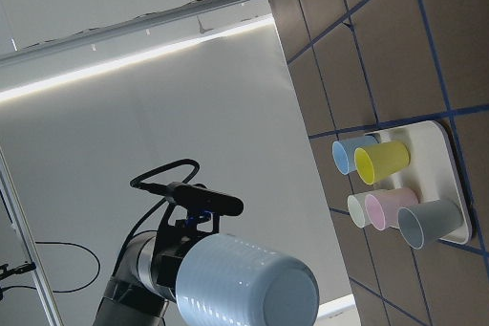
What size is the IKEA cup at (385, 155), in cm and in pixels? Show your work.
Real size ≈ 9.9 cm
Edge pixels: (357, 170), (404, 146)
Apparent size = √((404 − 357)² + (170 − 146)²) = 53 px
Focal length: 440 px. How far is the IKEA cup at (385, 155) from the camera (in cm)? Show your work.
Depth = focal length × real size / apparent size = 440 × 9.9 / 53 = 82.2 cm
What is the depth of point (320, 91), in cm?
120.0
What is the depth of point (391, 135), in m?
0.903
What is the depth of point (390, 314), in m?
1.210
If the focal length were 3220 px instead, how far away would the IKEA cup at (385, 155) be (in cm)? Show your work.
Depth = focal length × real size / apparent size = 3220 × 9.9 / 53 = 601.5 cm
